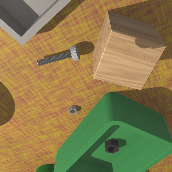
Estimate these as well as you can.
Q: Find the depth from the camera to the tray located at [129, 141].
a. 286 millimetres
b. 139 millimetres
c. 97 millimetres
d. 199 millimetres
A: a. 286 millimetres
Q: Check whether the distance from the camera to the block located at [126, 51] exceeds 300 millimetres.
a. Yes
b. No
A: b. No
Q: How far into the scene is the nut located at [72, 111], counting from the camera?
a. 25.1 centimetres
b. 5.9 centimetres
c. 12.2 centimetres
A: a. 25.1 centimetres
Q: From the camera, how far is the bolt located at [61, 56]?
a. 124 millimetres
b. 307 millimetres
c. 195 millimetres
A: c. 195 millimetres
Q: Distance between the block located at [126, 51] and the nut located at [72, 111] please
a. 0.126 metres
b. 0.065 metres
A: a. 0.126 metres
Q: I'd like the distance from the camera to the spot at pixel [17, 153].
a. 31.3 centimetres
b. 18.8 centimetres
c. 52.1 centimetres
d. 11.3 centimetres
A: a. 31.3 centimetres
